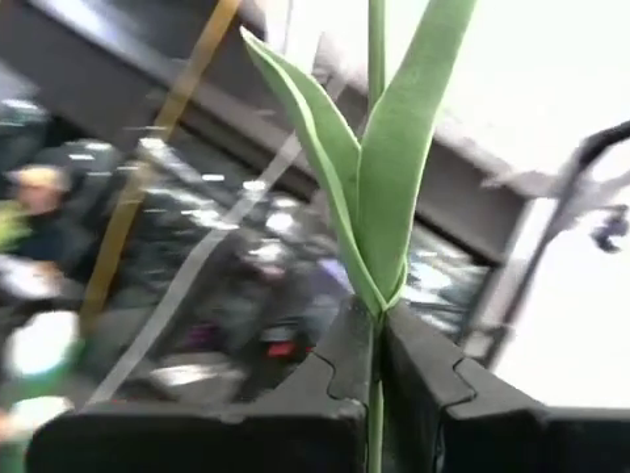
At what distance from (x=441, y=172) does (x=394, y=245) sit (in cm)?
367.4

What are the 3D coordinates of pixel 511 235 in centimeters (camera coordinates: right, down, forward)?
(171.4, -0.5, 363.5)

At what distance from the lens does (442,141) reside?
3574 millimetres

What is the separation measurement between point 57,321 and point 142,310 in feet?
10.177

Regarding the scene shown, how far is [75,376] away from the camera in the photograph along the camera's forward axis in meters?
3.074

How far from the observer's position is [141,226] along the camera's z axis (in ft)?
11.178

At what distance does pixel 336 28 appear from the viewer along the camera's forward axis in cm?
284.8

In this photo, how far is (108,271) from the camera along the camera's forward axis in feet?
10.852

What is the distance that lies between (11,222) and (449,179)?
308.4cm

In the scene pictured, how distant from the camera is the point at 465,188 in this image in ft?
11.821

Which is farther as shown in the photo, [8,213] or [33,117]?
[33,117]

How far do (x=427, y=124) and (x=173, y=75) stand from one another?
143.65 inches

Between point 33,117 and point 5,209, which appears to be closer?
point 5,209

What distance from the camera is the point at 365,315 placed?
0.292ft

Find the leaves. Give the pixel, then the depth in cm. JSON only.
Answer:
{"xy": [399, 146], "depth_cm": 10.2}

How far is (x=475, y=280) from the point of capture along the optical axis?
3.814 meters

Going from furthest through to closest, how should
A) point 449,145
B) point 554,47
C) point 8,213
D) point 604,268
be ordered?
point 449,145, point 604,268, point 8,213, point 554,47

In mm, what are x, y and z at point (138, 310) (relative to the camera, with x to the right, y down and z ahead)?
(-1360, 574, 3320)
